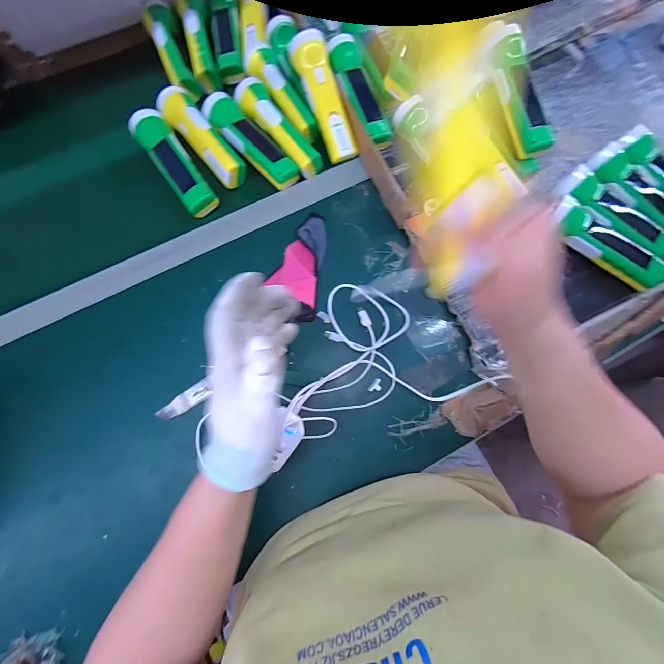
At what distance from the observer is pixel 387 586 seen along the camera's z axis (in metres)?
0.229

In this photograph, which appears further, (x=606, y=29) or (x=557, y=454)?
(x=606, y=29)

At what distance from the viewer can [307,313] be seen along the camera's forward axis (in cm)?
42.7

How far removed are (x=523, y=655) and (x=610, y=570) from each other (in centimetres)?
7.2

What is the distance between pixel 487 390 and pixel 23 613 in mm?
608

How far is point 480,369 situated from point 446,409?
0.069 m

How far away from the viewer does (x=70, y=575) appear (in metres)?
0.373

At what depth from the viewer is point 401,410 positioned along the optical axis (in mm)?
407

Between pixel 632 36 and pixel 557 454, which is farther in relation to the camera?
pixel 632 36

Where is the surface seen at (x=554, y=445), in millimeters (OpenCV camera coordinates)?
(207, 106, 295)

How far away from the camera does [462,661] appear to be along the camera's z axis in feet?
0.588

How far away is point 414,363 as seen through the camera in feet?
1.384

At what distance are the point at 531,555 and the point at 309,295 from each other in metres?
0.330

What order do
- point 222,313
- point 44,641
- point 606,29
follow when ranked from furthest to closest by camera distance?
1. point 606,29
2. point 44,641
3. point 222,313

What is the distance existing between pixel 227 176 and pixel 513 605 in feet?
1.775

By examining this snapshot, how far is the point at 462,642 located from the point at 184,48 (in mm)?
788

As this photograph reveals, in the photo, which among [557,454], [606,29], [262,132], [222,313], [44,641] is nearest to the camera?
[222,313]

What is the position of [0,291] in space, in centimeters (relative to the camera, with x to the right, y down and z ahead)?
(-58.3, -7.2, 55.3)

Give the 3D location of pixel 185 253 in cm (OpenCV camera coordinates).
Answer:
(-21.5, -11.6, 46.3)

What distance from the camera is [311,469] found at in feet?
1.284

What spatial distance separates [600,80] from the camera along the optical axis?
1.706 feet

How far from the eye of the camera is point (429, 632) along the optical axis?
0.647 ft

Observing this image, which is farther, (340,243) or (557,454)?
(340,243)
